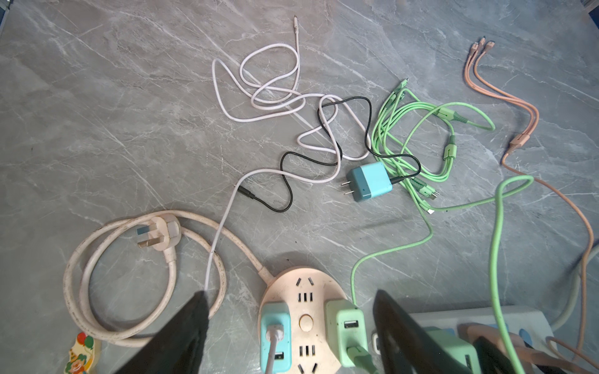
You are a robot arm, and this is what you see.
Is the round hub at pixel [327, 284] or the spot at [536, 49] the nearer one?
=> The round hub at pixel [327, 284].
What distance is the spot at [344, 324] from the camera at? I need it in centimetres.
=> Approx. 18.0 cm.
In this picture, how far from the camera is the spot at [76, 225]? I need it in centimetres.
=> Approx. 24.9 cm.
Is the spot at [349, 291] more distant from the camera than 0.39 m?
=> No.
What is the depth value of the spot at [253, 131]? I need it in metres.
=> Approx. 0.303 m.
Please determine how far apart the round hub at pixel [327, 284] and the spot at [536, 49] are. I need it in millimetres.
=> Approx. 587 mm.
